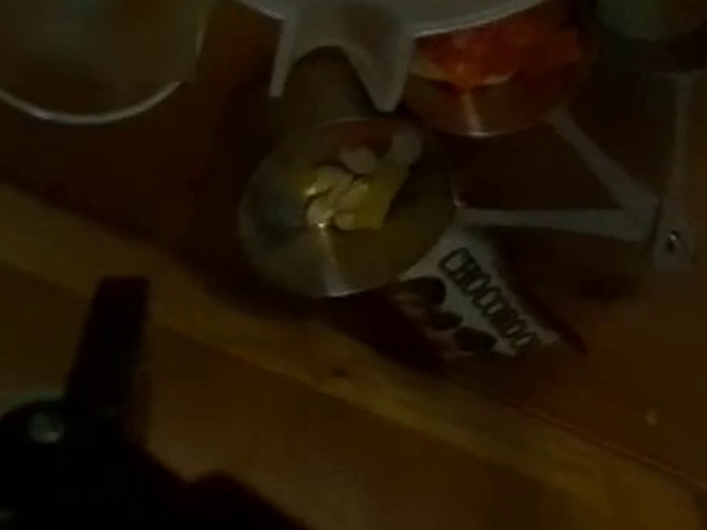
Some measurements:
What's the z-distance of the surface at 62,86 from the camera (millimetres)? 409 millimetres or so.
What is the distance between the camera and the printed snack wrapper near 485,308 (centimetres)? Estimated at 48.3 centimetres.
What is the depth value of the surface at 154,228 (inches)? About 18.8 inches.
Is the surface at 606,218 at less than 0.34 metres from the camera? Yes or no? no
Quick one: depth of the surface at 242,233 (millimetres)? Depth: 445 millimetres.
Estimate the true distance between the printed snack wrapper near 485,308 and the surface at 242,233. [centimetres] Around 11.2 centimetres.
